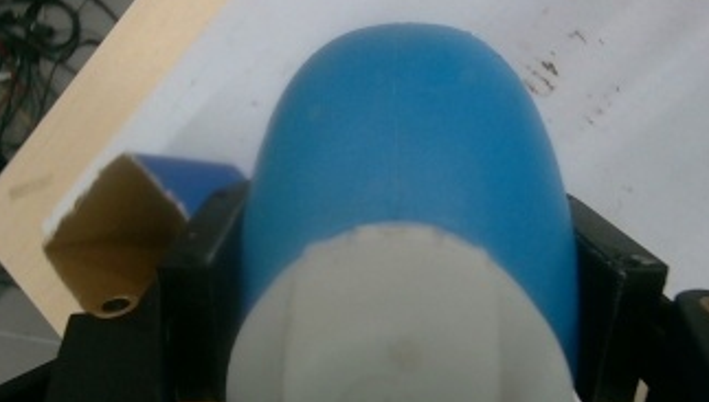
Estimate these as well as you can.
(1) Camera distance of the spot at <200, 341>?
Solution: 7.6 cm
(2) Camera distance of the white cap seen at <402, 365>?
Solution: 5.5 cm
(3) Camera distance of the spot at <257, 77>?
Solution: 45.6 cm
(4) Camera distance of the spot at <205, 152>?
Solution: 47.1 cm
